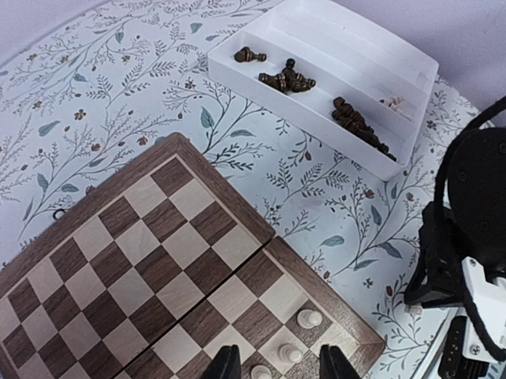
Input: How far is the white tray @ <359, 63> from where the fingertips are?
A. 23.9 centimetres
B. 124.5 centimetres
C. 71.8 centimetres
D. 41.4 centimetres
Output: D
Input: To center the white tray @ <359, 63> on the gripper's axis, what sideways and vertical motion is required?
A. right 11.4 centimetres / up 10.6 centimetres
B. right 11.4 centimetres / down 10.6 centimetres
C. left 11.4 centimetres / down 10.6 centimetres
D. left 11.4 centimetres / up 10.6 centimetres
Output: A
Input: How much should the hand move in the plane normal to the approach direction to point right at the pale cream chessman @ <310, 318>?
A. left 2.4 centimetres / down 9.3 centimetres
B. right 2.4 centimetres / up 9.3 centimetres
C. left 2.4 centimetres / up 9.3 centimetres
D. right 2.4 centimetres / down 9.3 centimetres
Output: D
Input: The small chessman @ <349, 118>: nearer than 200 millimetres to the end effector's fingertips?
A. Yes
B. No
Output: B
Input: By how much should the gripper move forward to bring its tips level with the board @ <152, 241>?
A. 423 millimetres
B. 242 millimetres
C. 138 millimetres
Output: C
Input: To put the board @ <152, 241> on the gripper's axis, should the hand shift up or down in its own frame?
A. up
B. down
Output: B
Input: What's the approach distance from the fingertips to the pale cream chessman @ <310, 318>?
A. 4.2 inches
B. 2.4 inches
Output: A
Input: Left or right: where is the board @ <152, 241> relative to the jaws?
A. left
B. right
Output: A
